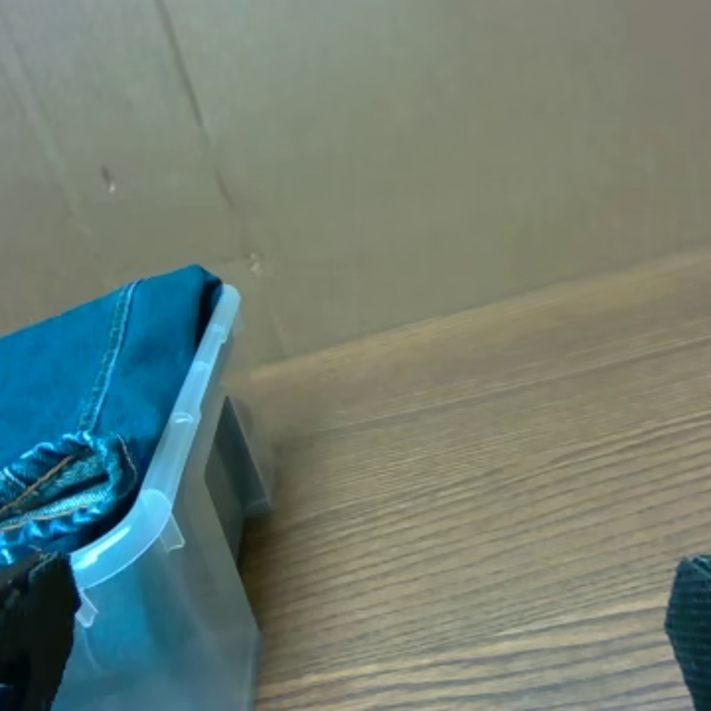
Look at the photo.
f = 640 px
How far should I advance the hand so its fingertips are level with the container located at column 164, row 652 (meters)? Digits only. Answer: 0.104
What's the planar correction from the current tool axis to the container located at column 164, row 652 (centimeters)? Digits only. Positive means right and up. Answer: [-8.0, -13.7]
